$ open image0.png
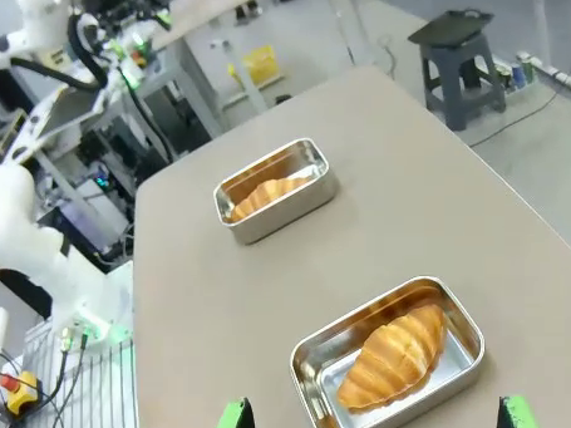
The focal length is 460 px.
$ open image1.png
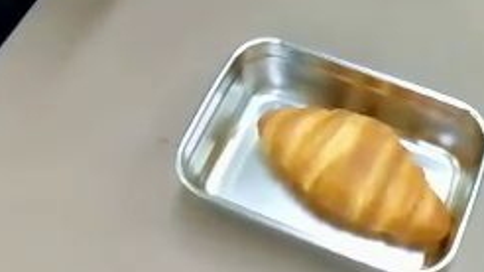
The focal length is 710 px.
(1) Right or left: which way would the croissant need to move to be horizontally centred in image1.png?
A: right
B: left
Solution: B: left
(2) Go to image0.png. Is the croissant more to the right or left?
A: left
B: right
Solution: B: right
